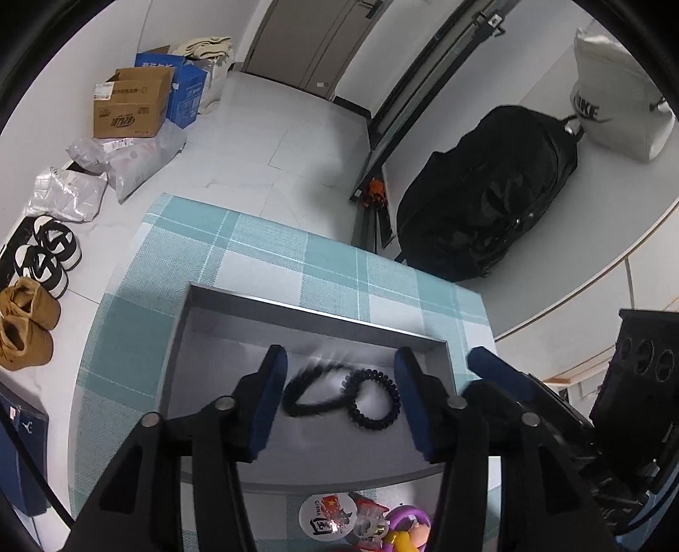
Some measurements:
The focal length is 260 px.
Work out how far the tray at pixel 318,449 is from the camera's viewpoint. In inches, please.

6.2

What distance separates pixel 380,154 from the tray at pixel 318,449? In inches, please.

38.5

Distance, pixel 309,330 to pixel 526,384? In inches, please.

6.0

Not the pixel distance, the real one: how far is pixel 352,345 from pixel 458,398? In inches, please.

4.3

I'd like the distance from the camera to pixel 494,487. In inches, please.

7.6

